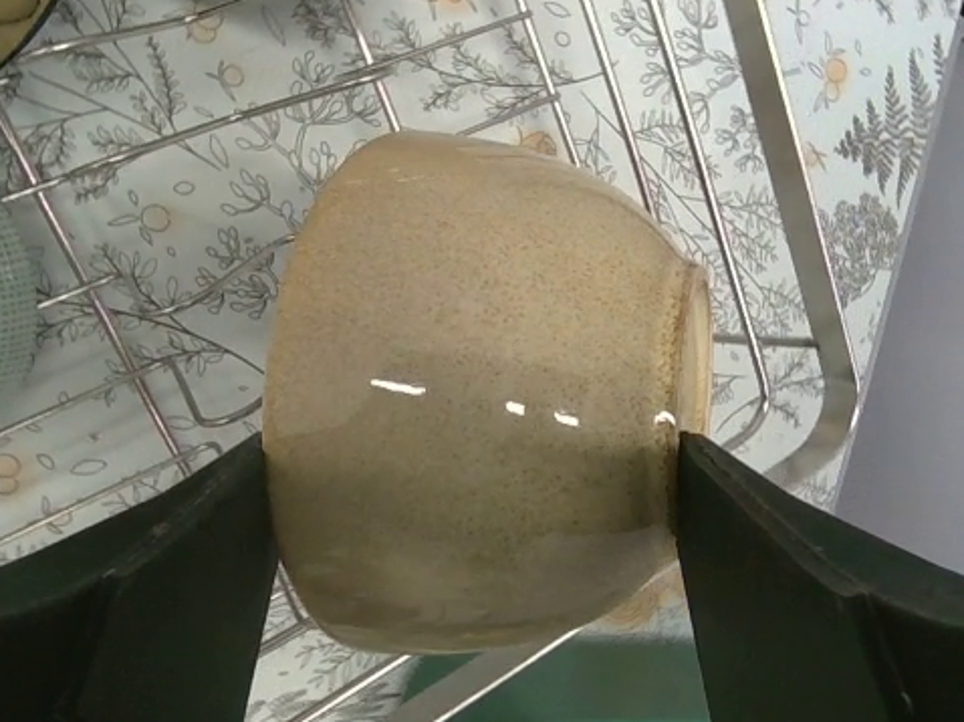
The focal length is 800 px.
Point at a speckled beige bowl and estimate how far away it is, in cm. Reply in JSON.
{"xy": [491, 366], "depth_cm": 13.3}
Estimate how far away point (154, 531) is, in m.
0.095
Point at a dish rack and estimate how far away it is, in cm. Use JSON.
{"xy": [767, 79], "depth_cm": 22.0}
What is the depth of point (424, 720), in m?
0.202
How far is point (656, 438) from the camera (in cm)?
14.2
